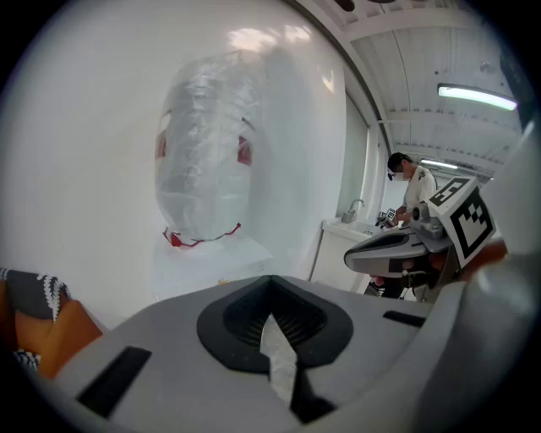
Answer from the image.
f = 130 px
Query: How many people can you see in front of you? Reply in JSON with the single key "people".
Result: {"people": 1}
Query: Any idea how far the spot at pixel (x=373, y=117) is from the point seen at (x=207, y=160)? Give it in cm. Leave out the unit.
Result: 316.3
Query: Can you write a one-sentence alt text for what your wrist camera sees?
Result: A wide-angle view of a white room with a clear plastic bag against the wall and a person in a cap and mask standing at the right.
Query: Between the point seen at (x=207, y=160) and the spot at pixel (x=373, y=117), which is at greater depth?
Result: spot at pixel (x=373, y=117)
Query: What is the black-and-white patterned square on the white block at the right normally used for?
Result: Helping cameras track position and orientation
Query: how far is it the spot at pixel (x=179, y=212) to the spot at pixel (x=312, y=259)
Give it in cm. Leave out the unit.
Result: 110.1
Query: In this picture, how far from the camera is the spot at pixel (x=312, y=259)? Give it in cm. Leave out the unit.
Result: 108.2
